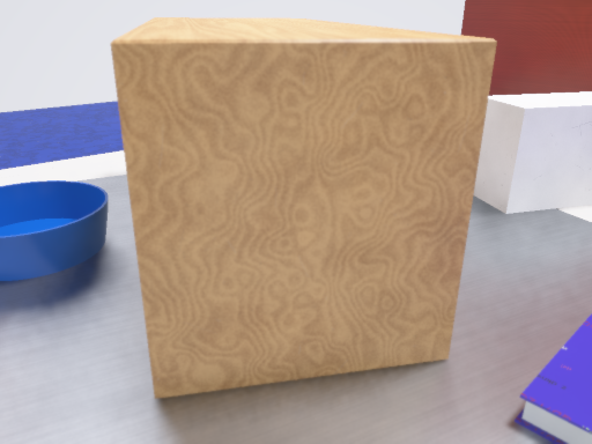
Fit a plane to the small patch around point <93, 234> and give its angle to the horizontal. approx. 79 degrees
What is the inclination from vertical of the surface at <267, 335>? approx. 0 degrees
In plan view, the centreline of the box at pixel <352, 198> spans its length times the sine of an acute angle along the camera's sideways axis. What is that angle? approx. 12 degrees
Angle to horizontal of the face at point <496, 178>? approx. 90 degrees
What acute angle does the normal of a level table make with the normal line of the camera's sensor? approx. 67 degrees
